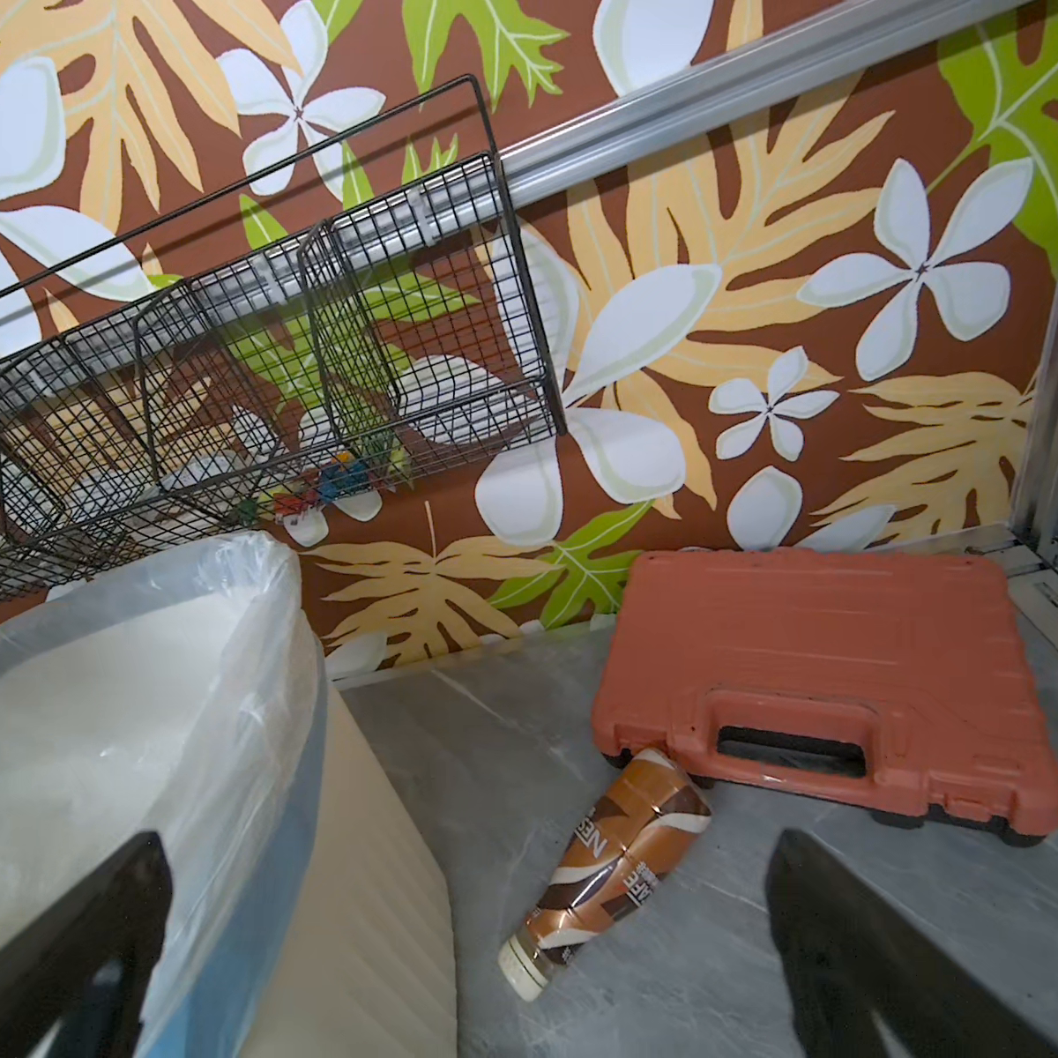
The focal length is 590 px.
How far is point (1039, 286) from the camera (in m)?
0.424
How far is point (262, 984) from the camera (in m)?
0.184
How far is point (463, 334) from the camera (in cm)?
45.8
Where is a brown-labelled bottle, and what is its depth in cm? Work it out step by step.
Pixel: (609, 860)
Edge pixels: (512, 987), (686, 773)
Apparent span = sqrt((686 - 512)^2 + (987 - 773)^2) = 276 px
True span: about 16.7 cm
Distance from the camera = focal length * true span / apparent span = 590 * 16.7 / 276 = 35.7 cm
